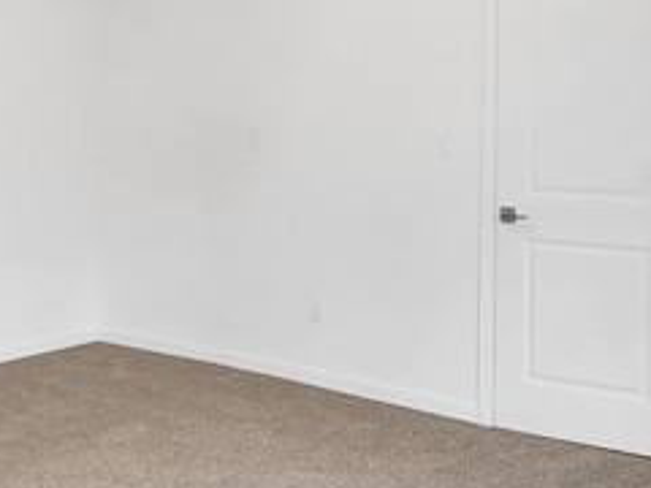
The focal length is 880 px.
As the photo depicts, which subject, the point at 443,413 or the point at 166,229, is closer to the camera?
the point at 443,413

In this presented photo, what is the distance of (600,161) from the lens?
11.0 ft

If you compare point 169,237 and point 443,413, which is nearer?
point 443,413

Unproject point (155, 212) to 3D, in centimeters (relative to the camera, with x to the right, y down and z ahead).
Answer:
(-91, -19, 512)

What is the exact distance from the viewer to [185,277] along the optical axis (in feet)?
16.4

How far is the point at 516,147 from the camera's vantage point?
3587 millimetres

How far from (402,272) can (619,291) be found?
3.39 feet

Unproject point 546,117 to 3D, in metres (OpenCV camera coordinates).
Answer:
(0.90, -0.51, 3.48)

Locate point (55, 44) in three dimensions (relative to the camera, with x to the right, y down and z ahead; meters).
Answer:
(-1.46, -1.12, 5.10)

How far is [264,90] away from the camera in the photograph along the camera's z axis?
451 cm

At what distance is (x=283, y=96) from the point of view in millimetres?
4427

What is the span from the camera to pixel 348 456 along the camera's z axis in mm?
3460

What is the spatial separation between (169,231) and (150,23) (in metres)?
1.16

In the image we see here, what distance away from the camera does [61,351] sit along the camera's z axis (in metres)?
5.23

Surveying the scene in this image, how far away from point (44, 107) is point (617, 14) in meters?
3.24

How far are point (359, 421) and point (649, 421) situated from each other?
1211 mm

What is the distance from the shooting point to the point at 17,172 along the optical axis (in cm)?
503

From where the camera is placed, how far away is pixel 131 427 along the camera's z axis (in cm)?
390

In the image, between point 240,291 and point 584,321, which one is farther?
point 240,291

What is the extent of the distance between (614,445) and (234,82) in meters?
2.59

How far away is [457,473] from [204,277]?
208 cm
